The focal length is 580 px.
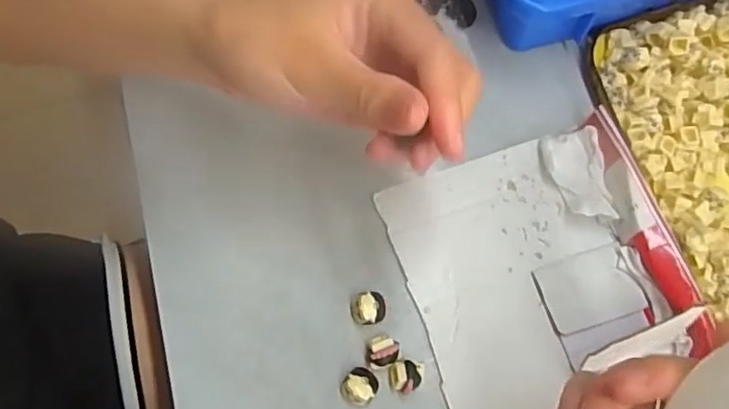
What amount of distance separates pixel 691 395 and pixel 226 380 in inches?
8.30

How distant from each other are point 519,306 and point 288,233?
0.423ft

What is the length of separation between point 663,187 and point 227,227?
0.783 feet

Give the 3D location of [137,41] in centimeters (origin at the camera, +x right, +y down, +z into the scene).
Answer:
(-10.3, -7.5, 27.7)

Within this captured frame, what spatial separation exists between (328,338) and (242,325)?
1.75 inches

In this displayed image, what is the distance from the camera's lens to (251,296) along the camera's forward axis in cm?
31.1

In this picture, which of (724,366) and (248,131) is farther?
(248,131)

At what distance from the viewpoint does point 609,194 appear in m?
0.305

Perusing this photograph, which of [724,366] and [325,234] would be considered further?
[325,234]

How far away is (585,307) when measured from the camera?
0.293m

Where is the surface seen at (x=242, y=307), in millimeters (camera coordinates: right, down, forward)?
(-62, 53, 309)

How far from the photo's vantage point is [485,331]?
0.975 feet

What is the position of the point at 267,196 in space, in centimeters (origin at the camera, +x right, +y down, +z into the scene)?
(-5.2, -0.5, 32.4)

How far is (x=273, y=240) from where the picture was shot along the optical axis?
31.8cm

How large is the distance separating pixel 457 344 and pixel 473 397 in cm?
2.7

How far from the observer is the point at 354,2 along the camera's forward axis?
22.4cm

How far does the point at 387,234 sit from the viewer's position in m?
0.314

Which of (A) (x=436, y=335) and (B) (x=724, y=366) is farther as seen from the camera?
(A) (x=436, y=335)

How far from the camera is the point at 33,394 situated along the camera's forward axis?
364 millimetres

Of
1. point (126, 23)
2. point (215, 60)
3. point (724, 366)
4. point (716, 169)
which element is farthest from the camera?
point (716, 169)

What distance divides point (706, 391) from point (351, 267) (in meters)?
0.180

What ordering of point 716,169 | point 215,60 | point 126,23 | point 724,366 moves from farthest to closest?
point 716,169 > point 126,23 > point 215,60 > point 724,366

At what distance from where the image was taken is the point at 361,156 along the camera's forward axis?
0.322 meters
